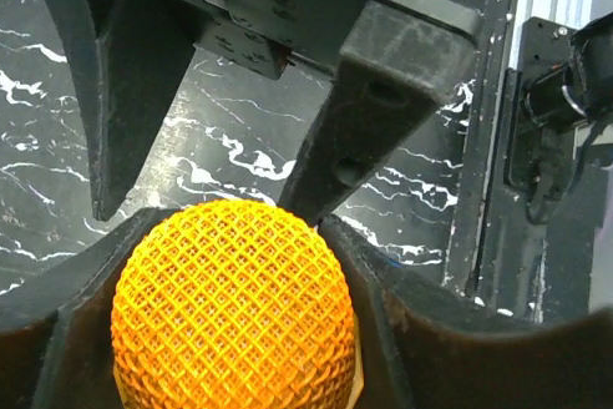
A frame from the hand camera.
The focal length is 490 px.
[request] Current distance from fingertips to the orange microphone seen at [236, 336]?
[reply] Estimated at 2.5 in.
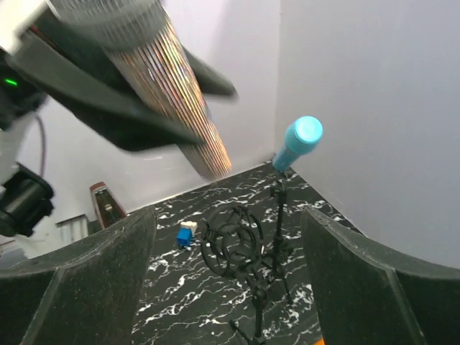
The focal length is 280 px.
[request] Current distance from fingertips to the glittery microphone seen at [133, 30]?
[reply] Estimated at 4.2 in.
